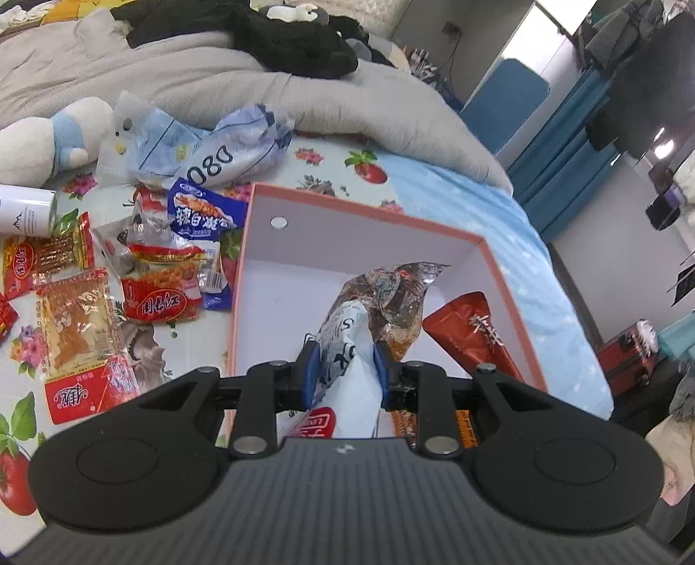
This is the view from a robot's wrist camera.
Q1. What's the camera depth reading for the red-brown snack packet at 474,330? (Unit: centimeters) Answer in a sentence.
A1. The red-brown snack packet at 474,330 is at a depth of 22.2 cm.

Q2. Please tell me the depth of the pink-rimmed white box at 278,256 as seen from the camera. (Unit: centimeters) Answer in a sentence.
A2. From the look of it, the pink-rimmed white box at 278,256 is 39.0 cm from the camera.

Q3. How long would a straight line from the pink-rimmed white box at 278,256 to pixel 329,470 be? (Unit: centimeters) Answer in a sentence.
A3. Measured in 3D, the distance from the pink-rimmed white box at 278,256 to pixel 329,470 is 35.1 cm.

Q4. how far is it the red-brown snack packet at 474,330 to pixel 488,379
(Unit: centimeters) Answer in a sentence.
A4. The red-brown snack packet at 474,330 and pixel 488,379 sit about 14.2 cm from each other.

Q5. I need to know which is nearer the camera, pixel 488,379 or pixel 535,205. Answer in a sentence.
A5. Of pixel 535,205 and pixel 488,379, the one nearer the lens is pixel 488,379.

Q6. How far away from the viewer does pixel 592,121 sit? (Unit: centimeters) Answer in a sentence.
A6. From the viewpoint of this photo, pixel 592,121 is 91.3 cm away.

